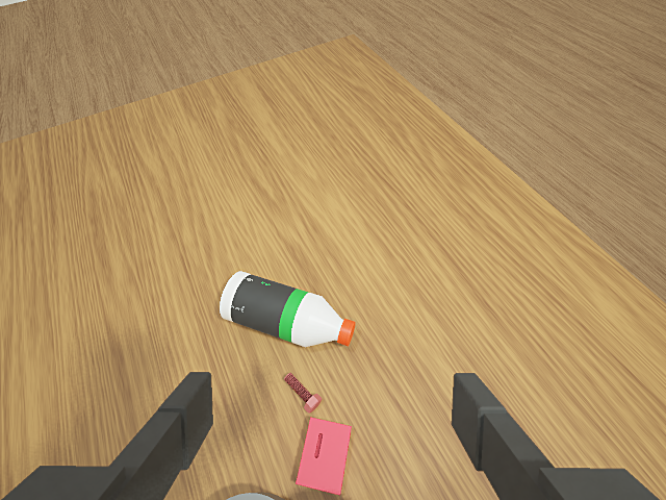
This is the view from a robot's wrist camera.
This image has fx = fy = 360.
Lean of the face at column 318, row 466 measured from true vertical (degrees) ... 90
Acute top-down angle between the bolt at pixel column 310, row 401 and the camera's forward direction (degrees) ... 42
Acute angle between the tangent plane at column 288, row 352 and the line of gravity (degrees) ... 90
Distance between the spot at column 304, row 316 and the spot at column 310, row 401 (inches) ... 3.7
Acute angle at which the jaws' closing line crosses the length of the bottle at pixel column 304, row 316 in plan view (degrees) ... 20
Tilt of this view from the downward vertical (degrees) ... 34
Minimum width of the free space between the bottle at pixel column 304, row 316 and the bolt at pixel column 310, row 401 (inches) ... 1.3
